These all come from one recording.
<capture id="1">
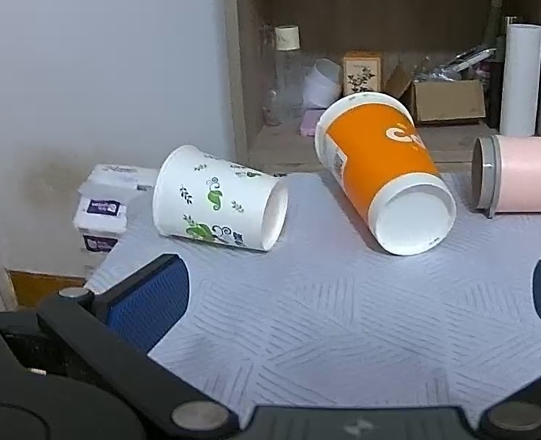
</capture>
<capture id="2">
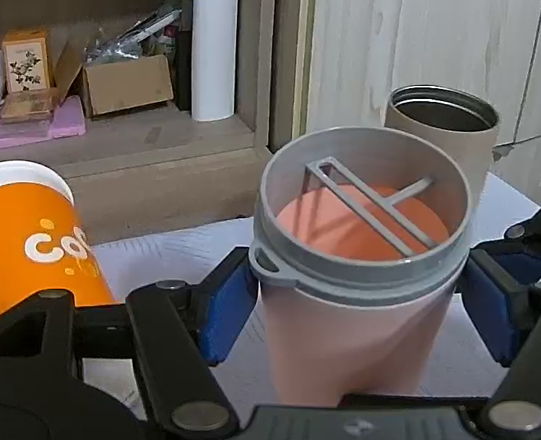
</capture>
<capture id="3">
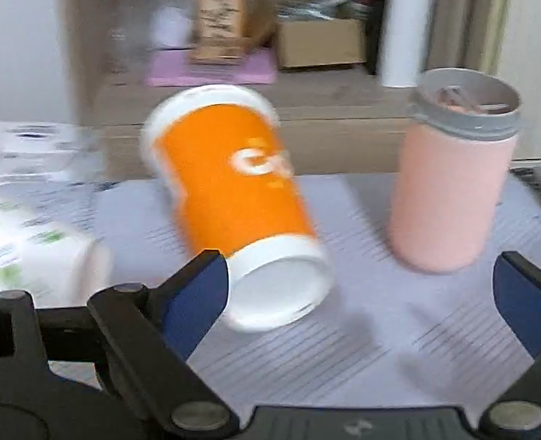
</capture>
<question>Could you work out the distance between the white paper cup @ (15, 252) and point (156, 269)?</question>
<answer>9.4 cm.</answer>
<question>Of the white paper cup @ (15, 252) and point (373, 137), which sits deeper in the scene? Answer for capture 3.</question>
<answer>Point (373, 137).</answer>
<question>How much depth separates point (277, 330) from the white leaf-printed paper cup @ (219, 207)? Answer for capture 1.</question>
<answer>6.0 cm.</answer>
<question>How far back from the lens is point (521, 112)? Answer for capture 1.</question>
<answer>76.8 cm.</answer>
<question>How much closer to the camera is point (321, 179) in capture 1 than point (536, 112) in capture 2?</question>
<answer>30.9 cm.</answer>
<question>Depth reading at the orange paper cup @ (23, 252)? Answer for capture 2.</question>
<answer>24.9 cm.</answer>
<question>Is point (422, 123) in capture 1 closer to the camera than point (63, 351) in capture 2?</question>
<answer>No.</answer>
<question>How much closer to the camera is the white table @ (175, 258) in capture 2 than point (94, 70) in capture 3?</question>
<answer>31.9 cm.</answer>
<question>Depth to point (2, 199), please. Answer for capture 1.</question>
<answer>136.8 cm.</answer>
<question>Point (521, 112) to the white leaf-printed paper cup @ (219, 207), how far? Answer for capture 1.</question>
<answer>60.3 cm.</answer>
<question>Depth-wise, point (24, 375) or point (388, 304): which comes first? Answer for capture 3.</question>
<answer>Point (24, 375).</answer>
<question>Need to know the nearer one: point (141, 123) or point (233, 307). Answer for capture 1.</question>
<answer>Point (233, 307).</answer>
